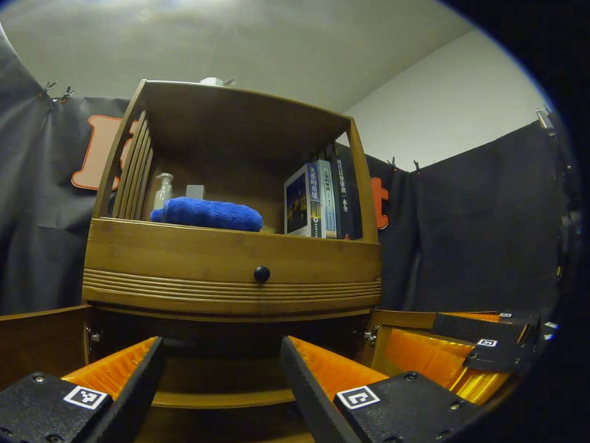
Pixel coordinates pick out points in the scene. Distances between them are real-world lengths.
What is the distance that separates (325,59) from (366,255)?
1699 millimetres

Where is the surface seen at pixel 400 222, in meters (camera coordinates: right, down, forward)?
(0.503, 0.004, 1.048)

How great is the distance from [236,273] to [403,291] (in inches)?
35.23

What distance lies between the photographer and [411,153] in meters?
1.24

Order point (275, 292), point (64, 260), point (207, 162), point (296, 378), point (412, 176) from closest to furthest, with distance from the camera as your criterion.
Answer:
point (296, 378) → point (275, 292) → point (64, 260) → point (207, 162) → point (412, 176)

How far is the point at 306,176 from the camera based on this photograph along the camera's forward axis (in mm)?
612

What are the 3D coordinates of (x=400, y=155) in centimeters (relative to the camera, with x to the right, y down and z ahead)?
(66.2, -43.7, 131.1)

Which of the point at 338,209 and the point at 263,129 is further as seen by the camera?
the point at 263,129

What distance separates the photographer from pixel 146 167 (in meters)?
0.63

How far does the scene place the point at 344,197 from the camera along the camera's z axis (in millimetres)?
572

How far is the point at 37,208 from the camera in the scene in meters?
0.39

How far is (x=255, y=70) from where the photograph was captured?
4.677 ft

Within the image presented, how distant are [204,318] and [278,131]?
0.60 metres

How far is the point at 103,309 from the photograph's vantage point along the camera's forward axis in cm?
23.3

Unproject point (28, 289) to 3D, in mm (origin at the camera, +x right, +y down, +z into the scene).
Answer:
(-671, 209, 299)

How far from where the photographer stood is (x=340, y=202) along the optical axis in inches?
22.25

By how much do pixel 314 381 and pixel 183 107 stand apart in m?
0.69

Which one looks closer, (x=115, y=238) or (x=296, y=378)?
(x=296, y=378)

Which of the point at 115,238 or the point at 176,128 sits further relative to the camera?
the point at 176,128

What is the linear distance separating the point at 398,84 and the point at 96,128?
190.2cm

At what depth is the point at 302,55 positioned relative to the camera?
1.35m

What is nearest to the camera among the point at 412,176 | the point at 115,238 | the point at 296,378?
the point at 296,378

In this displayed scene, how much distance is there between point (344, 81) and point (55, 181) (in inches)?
76.55
